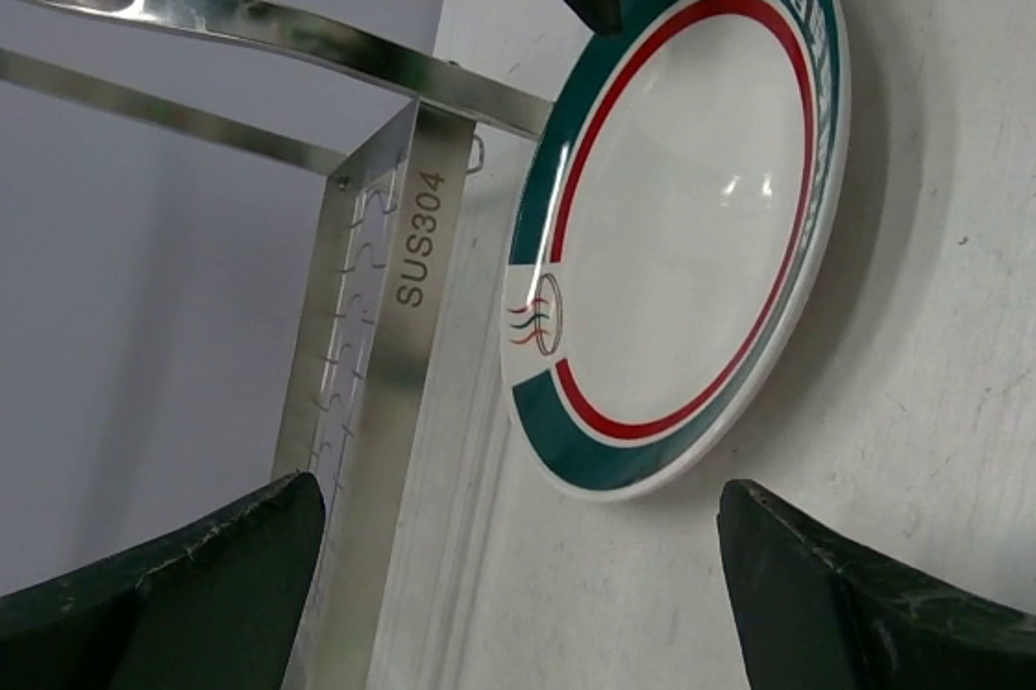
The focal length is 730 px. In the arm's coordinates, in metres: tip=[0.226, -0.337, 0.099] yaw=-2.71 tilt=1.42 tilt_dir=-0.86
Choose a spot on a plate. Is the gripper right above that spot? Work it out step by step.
Plate: pixel (678, 206)
Spot straight below the gripper: (822, 537)
Gap right in the picture: about -0.044 m
Gap up in the picture: about 0.132 m
Picture right, in the arm's axes = (cos(yaw), sin(yaw)) = (cos(-2.71), sin(-2.71)) = (-0.908, -0.418)
Picture up, in the arm's axes = (-sin(yaw), cos(yaw)) = (0.418, -0.908)
Move = gap right * picture right + gap up * picture up = -0.044 * (-0.908, -0.418) + 0.132 * (0.418, -0.908) = (0.095, -0.101) m
Goal = tip + move = (0.226, -0.337) + (0.095, -0.101) = (0.321, -0.438) m
Distance to move = sqrt(0.095^2 + (-0.101)^2) = 0.139 m
Lined up (within 0.02 m)? 0.139 >= 0.02, so no
